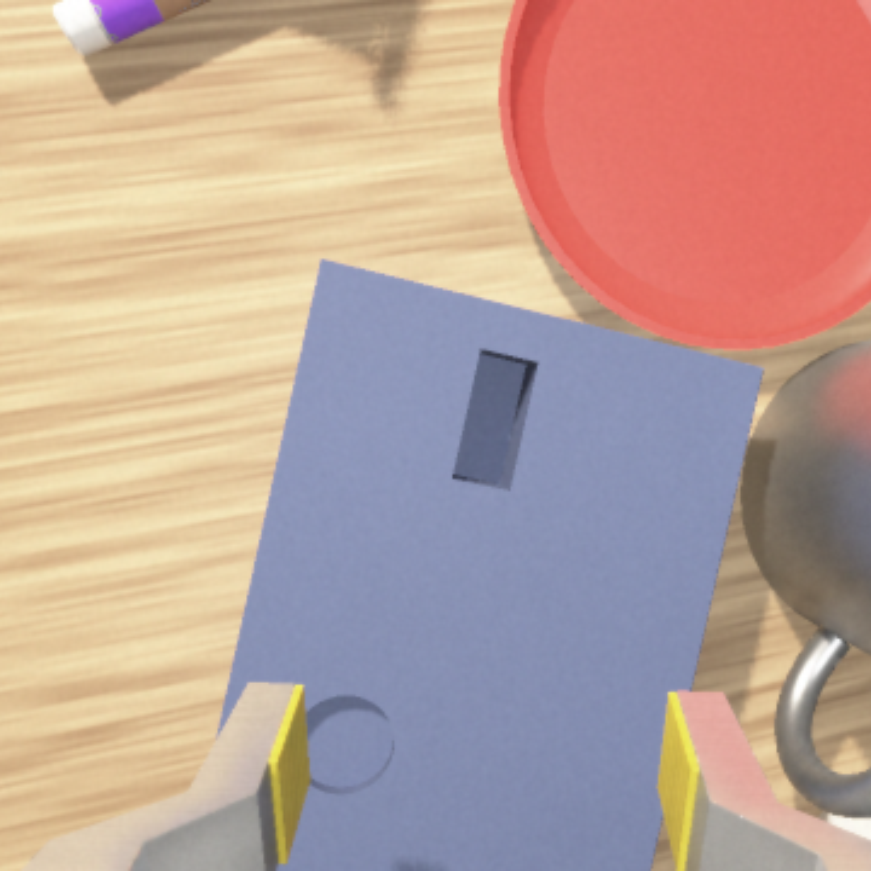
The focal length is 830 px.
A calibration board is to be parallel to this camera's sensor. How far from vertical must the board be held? 85 deg
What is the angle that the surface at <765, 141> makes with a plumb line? 90 deg
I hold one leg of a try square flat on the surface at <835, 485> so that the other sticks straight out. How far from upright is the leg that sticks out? 89 deg
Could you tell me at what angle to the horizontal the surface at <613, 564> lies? 0 deg
